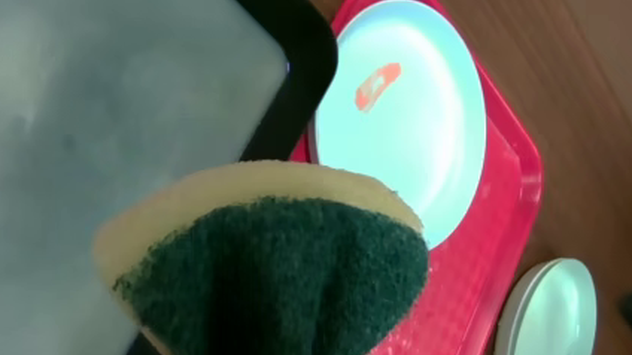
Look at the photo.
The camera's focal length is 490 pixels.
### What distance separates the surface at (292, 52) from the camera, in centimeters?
31.0 centimeters

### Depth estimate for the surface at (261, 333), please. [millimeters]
75 millimeters

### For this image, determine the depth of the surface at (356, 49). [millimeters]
349 millimeters

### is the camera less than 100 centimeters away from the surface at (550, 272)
yes

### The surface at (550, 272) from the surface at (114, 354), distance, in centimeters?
45.7 centimeters

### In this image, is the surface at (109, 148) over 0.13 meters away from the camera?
yes

